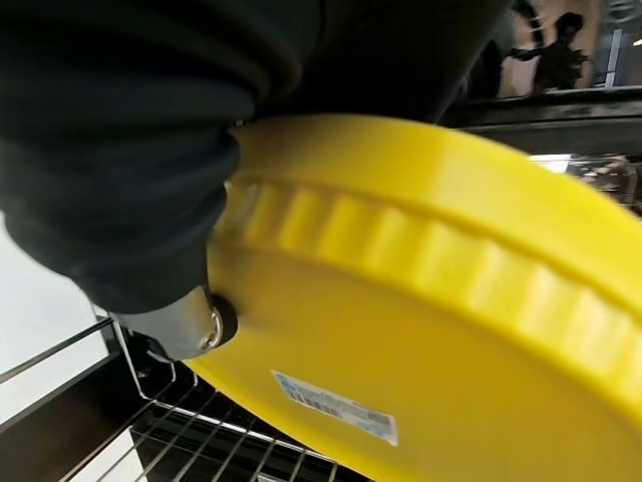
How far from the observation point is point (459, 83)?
0.069m

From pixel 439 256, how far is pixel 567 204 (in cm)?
2.5

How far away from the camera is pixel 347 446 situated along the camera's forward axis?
0.171 m

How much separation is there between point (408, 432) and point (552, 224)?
10.0cm

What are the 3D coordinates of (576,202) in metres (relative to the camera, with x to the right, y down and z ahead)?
(0.051, -0.011, 0.060)

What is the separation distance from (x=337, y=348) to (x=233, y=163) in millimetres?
64

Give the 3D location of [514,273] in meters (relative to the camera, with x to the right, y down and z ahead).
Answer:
(0.040, 0.003, 0.061)

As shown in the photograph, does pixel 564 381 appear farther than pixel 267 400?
No

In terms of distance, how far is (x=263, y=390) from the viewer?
16.5cm

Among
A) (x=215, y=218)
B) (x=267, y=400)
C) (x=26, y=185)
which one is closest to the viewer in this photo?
(x=26, y=185)

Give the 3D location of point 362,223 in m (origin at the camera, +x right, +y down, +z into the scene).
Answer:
(0.012, -0.008, 0.067)

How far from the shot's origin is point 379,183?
65 mm

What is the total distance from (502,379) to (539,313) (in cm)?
2.2

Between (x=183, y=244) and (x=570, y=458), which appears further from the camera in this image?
(x=570, y=458)

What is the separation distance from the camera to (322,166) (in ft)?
0.229

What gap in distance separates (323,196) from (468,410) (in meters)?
0.076

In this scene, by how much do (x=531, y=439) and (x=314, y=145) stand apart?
10.2 cm

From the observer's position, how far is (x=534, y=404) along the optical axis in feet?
0.251

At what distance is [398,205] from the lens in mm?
64

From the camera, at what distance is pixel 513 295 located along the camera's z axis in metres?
0.061

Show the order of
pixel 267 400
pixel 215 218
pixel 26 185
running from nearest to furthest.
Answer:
1. pixel 26 185
2. pixel 215 218
3. pixel 267 400

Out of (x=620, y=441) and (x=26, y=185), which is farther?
(x=620, y=441)

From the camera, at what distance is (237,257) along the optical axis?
0.085 m
